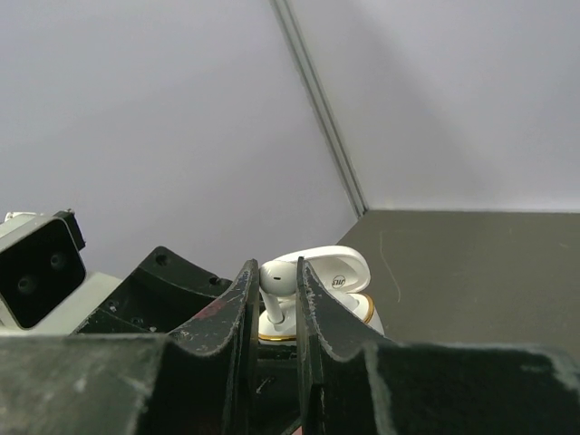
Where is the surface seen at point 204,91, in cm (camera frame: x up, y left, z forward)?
(24.0, 15.8, 65.6)

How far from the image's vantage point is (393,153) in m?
0.804

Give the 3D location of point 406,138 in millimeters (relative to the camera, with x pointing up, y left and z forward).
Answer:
(177, -251, 762)

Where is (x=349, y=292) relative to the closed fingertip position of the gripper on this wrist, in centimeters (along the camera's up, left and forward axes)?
(-1.2, -3.1, 1.2)

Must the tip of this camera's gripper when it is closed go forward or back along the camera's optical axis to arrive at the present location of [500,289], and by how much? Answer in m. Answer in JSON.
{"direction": "forward", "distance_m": 0.369}

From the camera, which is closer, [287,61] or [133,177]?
[133,177]

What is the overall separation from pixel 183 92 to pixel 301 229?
1.256ft

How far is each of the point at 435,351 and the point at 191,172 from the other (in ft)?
2.129

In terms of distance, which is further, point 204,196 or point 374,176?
point 374,176

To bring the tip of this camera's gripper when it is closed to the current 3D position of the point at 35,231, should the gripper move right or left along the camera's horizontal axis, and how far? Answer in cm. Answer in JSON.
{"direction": "left", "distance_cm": 11.4}

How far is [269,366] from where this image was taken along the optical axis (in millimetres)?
148

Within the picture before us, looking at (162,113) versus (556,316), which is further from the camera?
(162,113)

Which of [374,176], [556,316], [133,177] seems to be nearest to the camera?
[556,316]

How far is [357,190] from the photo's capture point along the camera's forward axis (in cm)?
92.9

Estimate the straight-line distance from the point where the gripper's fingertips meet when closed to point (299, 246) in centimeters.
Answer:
67.7

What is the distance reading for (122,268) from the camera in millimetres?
572

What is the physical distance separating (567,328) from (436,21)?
51.0 cm

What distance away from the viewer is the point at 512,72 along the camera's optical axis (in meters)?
0.569

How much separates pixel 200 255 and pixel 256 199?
164mm

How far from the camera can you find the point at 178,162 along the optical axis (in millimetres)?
629

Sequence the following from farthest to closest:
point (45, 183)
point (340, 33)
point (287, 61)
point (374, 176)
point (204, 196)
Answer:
point (374, 176) > point (287, 61) > point (340, 33) > point (204, 196) > point (45, 183)

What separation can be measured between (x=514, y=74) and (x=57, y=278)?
67.6 cm

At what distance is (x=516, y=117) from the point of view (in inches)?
23.67

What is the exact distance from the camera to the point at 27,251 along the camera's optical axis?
159 mm

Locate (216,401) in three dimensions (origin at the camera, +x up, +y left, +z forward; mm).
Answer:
(-27, 11, 53)

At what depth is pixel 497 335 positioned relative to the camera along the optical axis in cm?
45.6

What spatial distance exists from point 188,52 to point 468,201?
0.626 metres
